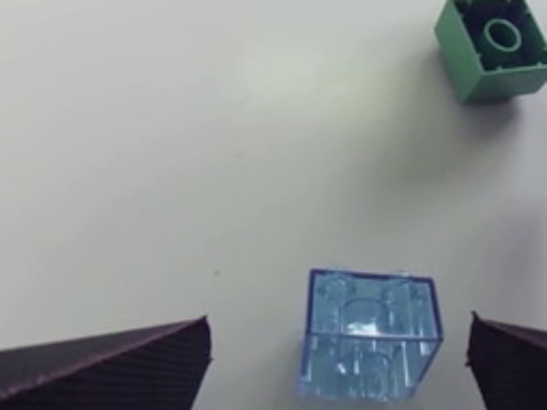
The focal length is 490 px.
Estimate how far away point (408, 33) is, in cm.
17.0
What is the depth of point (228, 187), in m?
0.147
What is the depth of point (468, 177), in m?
0.156
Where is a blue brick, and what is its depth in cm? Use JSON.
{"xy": [374, 338], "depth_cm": 11.2}
